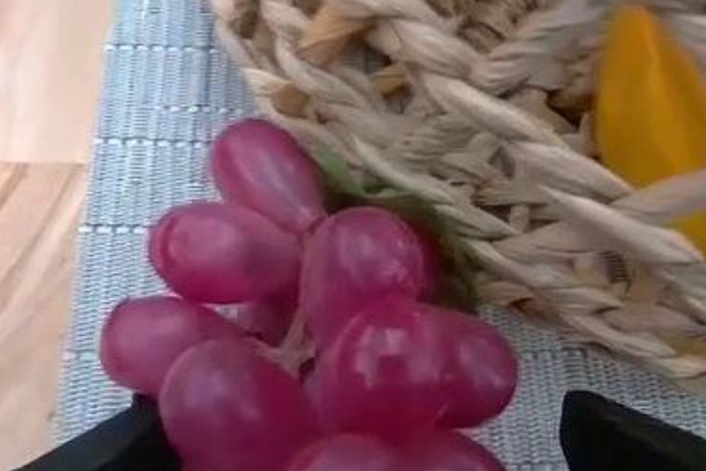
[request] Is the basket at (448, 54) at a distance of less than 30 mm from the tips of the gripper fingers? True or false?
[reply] false
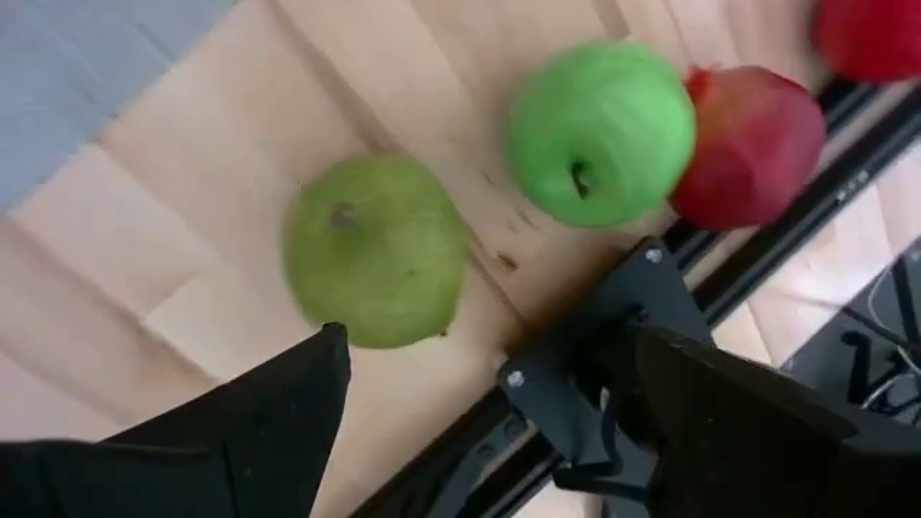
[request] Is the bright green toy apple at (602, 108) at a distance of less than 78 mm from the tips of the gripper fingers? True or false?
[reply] false
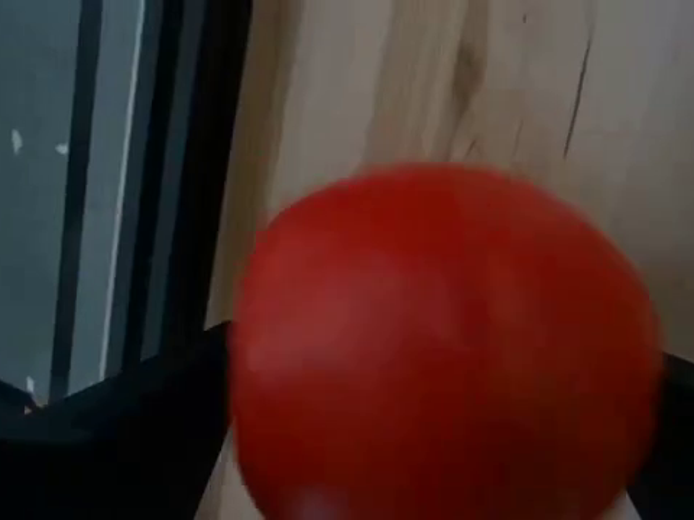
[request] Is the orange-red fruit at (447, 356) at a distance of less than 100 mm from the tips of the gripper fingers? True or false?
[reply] true
